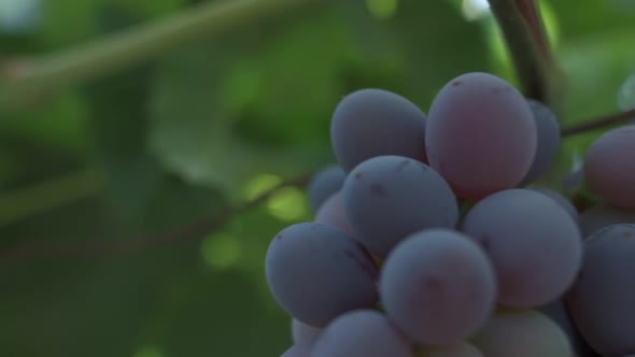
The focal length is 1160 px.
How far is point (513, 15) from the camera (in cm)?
21.6
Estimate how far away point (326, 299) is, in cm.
18.7
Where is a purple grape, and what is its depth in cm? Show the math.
Position in the image: (480, 134)
Edges: (473, 73), (488, 194)
Size in the image = √((488 − 473)² + (194 − 73)²) = 122 px
True size ≈ 2.0 cm
Distance from the camera = focal length × true size ÷ size in the image = 1160 × 2.0 ÷ 122 = 19.0 cm
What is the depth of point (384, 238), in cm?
18.7
